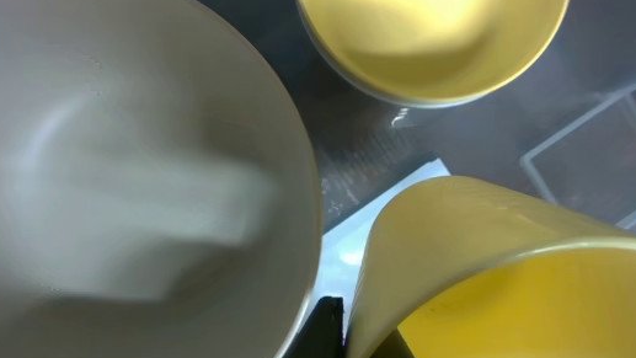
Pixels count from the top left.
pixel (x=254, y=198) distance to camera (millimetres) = 195
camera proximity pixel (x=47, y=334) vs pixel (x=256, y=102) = pixel (x=256, y=102)
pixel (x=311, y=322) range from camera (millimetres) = 78
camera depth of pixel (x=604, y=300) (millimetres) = 114
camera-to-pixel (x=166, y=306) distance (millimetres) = 199
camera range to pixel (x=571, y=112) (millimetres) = 231
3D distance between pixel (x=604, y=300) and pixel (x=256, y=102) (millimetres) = 132
